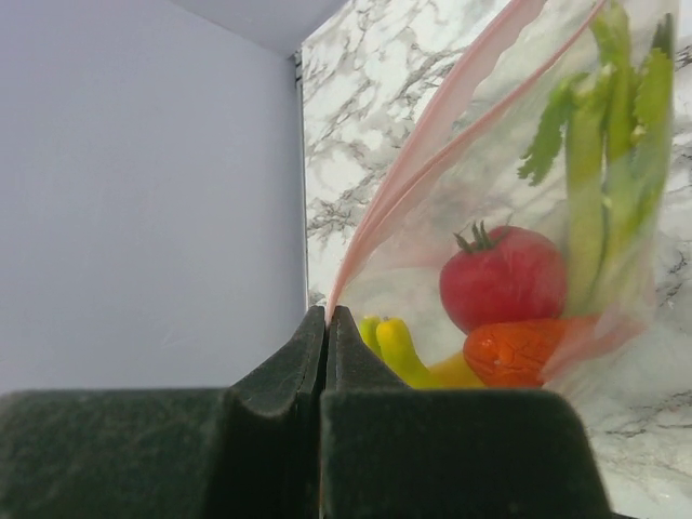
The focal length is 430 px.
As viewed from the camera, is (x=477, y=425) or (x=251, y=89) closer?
(x=477, y=425)

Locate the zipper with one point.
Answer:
[431,140]

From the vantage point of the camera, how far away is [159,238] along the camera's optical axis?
0.607 m

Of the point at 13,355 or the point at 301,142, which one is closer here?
the point at 13,355

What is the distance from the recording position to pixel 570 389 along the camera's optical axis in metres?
0.391

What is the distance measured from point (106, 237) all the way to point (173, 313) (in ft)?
0.442

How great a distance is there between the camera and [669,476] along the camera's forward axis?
0.335 meters

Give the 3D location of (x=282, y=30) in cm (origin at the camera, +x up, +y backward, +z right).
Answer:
(42.0, -76.6, -12.0)

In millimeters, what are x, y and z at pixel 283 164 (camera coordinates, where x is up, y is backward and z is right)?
(178, -782, -120)

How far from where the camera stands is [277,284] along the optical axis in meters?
0.726

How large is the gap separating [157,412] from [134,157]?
660mm

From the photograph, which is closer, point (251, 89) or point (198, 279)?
point (198, 279)

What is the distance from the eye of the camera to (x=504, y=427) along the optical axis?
32mm

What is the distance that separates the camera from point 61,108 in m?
0.550

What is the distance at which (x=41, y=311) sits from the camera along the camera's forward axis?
1.638 ft

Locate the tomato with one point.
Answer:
(504, 275)

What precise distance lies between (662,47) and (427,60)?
0.269m

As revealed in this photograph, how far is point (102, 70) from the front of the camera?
0.594 m

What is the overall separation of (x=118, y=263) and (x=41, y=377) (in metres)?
0.161
